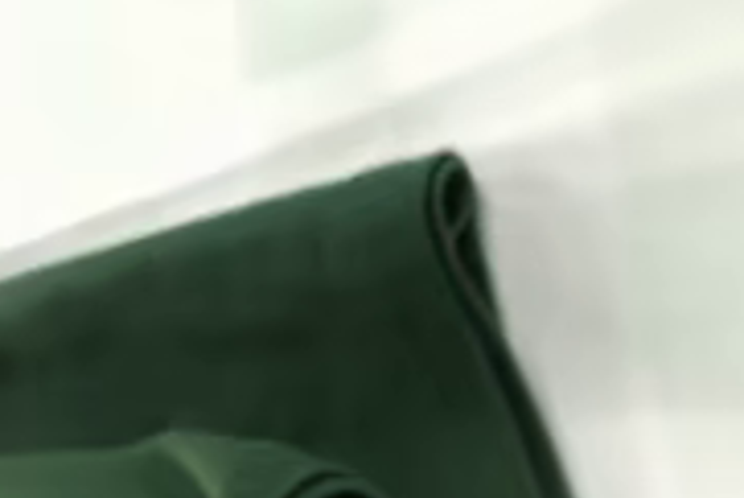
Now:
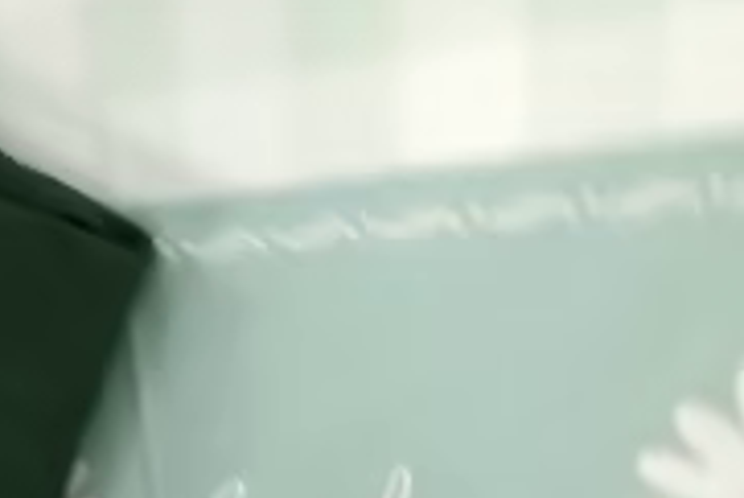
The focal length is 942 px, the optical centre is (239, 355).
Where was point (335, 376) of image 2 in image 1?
out of view
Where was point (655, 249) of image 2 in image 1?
out of view
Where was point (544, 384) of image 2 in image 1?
out of view
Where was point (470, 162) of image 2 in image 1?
out of view
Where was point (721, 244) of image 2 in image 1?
out of view
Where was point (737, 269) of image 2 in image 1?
out of view
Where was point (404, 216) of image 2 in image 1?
out of view
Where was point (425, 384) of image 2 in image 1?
out of view
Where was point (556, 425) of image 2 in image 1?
out of view
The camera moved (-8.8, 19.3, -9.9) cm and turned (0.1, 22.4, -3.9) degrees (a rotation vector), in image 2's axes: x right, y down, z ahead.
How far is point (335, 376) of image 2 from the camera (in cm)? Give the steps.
Same point in image 1: out of view, so can't triangulate
Depth ≈ 35.4 cm
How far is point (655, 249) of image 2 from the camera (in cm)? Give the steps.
Same point in image 1: out of view, so can't triangulate
Depth ≈ 30.7 cm
